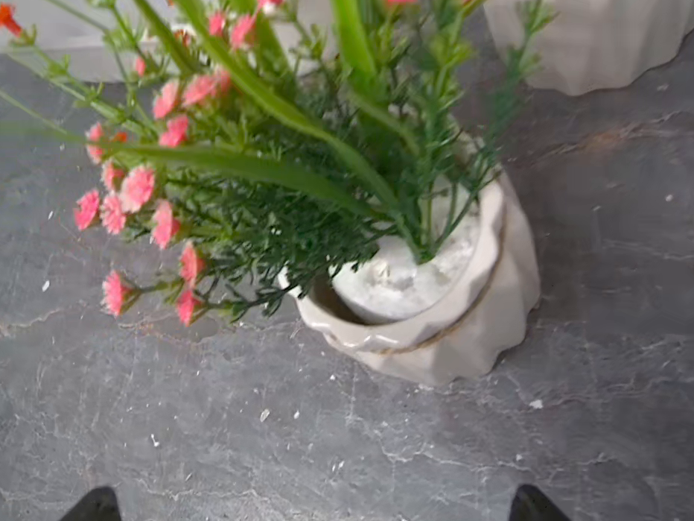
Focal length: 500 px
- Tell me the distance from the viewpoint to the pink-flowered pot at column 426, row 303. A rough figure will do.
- about 17 centimetres
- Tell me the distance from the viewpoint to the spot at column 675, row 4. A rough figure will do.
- about 20 centimetres
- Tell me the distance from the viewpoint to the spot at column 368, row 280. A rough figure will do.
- about 18 centimetres
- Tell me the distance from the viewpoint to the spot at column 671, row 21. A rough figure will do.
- about 21 centimetres
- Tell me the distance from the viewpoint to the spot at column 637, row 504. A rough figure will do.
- about 19 centimetres
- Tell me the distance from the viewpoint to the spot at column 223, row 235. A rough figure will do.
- about 12 centimetres
